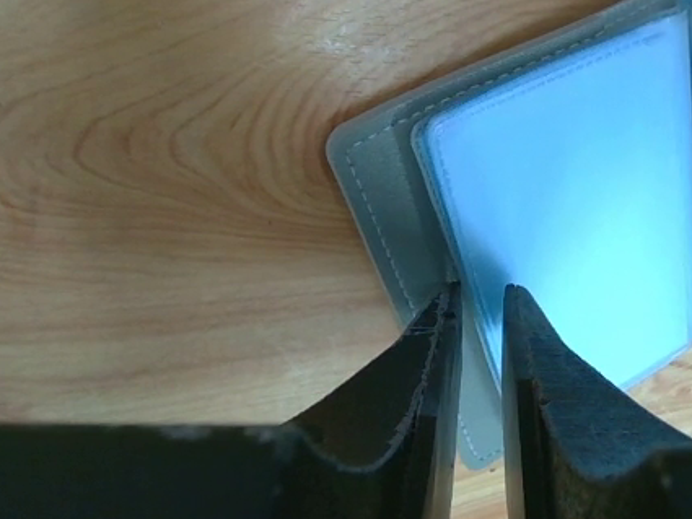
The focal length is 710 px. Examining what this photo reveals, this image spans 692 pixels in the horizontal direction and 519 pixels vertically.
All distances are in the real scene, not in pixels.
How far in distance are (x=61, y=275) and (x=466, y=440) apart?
103mm

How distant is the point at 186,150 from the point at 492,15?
0.059m

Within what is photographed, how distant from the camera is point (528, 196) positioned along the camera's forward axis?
5.32 inches

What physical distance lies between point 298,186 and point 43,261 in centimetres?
4.2

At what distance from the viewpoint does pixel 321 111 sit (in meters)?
0.125

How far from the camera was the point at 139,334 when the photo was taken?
5.44 inches

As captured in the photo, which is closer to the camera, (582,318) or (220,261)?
(220,261)

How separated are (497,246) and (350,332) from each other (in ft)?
0.121

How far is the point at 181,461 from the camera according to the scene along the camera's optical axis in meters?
0.035

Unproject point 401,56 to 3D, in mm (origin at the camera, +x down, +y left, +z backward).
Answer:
(-36, -10, -124)

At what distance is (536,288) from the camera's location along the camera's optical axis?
0.148 metres

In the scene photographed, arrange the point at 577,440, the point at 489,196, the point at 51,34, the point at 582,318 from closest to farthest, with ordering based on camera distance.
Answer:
1. the point at 577,440
2. the point at 51,34
3. the point at 489,196
4. the point at 582,318

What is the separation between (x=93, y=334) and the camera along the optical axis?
135mm

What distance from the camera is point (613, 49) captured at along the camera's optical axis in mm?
125

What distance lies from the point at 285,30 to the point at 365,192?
3.3 cm

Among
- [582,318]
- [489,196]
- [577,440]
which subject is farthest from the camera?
[582,318]

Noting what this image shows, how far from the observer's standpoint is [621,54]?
126 millimetres

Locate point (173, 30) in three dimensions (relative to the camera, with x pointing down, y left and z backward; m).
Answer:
(-0.035, 0.025, -0.111)

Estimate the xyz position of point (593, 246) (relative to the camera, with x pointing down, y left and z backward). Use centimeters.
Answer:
(-0.3, -5.4, -14.8)

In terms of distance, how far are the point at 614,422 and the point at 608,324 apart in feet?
0.301

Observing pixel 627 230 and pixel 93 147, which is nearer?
pixel 93 147

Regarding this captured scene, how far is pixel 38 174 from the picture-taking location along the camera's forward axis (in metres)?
0.117

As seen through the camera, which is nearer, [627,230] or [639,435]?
[639,435]
